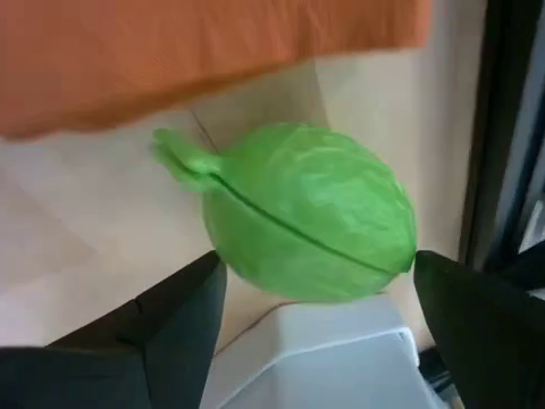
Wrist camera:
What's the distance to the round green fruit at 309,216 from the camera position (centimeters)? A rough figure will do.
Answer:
Roughly 9 cm
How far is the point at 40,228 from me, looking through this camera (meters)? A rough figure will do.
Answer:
Roughly 0.12 m
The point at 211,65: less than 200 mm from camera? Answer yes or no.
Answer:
Yes
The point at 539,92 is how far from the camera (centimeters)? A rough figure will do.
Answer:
Roughly 11 cm
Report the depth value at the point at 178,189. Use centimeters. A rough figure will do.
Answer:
Roughly 12 cm
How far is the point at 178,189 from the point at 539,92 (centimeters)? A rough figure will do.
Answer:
Roughly 12 cm
